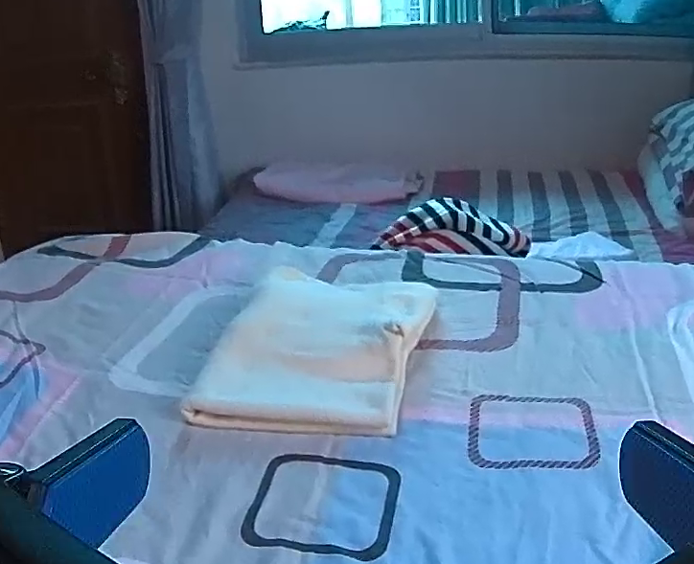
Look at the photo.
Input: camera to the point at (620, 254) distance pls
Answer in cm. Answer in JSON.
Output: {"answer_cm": 148.7}
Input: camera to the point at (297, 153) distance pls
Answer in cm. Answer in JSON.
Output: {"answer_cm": 248.0}
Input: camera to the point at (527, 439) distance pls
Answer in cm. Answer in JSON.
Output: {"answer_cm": 56.1}
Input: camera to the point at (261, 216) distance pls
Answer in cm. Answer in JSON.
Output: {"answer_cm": 206.4}
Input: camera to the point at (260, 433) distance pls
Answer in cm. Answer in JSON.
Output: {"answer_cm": 59.8}
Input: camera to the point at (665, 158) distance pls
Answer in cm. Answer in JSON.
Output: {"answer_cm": 190.1}
